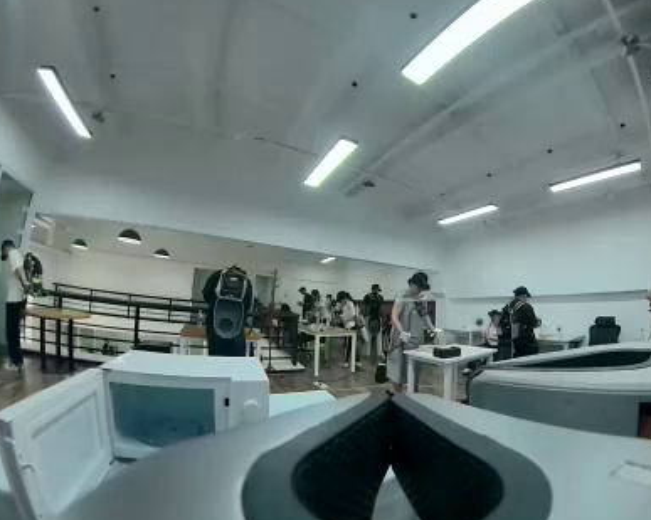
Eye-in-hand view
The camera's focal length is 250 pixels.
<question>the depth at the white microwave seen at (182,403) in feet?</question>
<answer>About 2.5ft.</answer>
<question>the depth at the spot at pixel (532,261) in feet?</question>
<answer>About 12.3ft.</answer>
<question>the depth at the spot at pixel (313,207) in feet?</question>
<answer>About 16.1ft.</answer>
